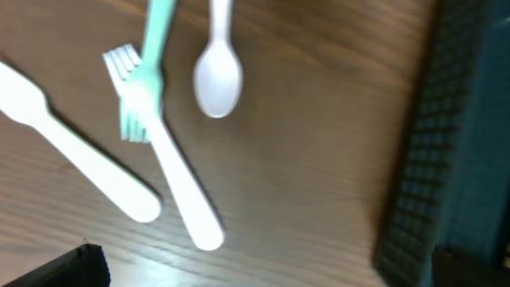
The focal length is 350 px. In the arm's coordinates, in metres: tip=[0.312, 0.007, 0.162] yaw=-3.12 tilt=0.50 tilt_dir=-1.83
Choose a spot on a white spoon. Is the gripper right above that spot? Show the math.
White spoon: pixel (218, 66)
Going straight down, the gripper lands at: (229, 190)
Offset right in the image ≈ -0.010 m
Offset up in the image ≈ 0.092 m
Image right, in the arm's axes = (cos(yaw), sin(yaw)) = (cos(-3.12), sin(-3.12)) = (-1.000, -0.022)
Image up, in the arm's axes = (-sin(yaw), cos(yaw)) = (0.022, -1.000)
Move = offset right × image right + offset up × image up = -0.010 × (-1.000, -0.022) + 0.092 × (0.022, -1.000) = (0.012, -0.092) m
Target = tip + move = (0.312, 0.007) + (0.012, -0.092) = (0.324, -0.085) m
Length of the move = √(0.012² + (-0.092)²) = 0.093 m
Lined up (within 0.02 m)? 0.093 ≥ 0.02, so no
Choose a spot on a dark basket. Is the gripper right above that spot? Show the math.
Dark basket: pixel (498, 197)
Going straight down, the gripper lands at: (229, 190)
Offset right in the image ≈ 0.228 m
Offset up in the image ≈ -0.008 m
Image right, in the arm's axes = (cos(yaw), sin(yaw)) = (cos(-3.12), sin(-3.12)) = (-1.000, -0.022)
Image up, in the arm's axes = (-sin(yaw), cos(yaw)) = (0.022, -1.000)
Move = offset right × image right + offset up × image up = 0.228 × (-1.000, -0.022) + (-0.008) × (0.022, -1.000) = (-0.228, 0.003) m
Target = tip + move = (0.312, 0.007) + (-0.228, 0.003) = (0.084, 0.010) m
Length of the move = √((-0.228)² + 0.003²) = 0.228 m
Lined up (within 0.02 m)? 0.228 ≥ 0.02, so no
